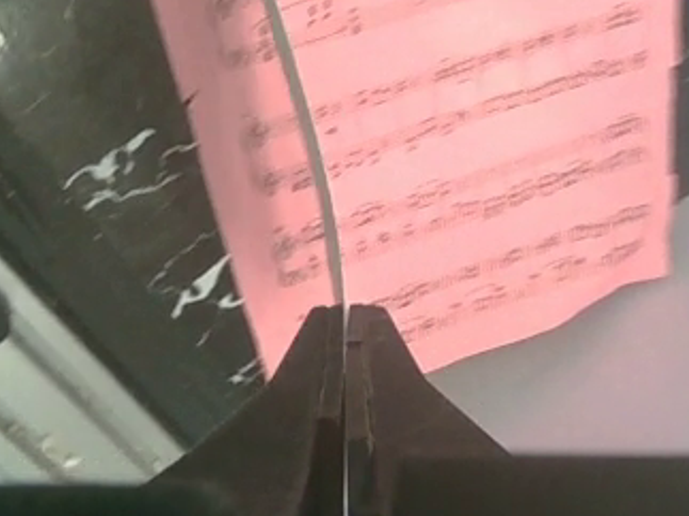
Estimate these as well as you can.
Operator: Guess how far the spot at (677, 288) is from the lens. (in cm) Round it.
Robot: Roughly 45 centimeters
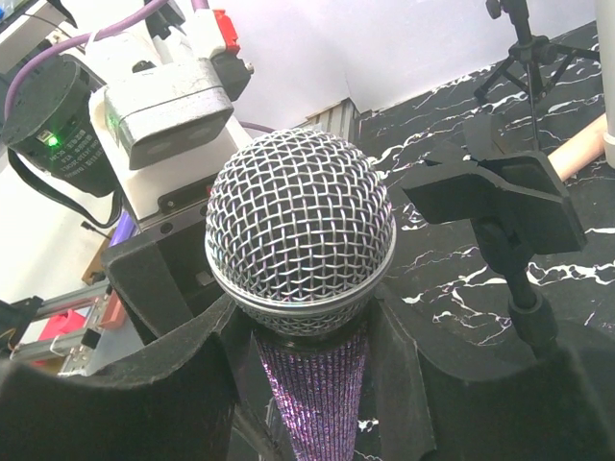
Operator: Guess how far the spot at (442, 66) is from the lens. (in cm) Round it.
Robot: Roughly 69 centimeters
